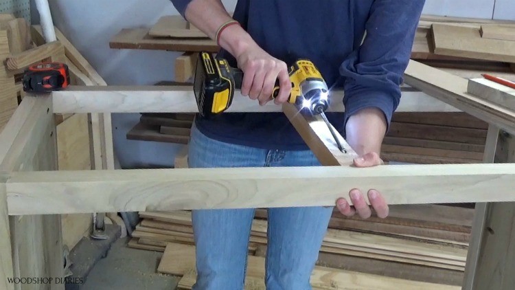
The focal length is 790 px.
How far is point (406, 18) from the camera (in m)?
1.424
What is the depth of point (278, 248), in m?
1.576
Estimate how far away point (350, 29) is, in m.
1.477
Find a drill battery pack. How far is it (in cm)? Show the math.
Pixel: (214, 84)
Opposite edges: (212, 55), (213, 115)
Size in the image = √((213 - 212)² + (115 - 55)²) = 60 px
Physical size ≈ 10.5 cm
Distance from the camera = focal length · physical size / size in the image = 790 · 10.5 / 60 = 138.2 cm
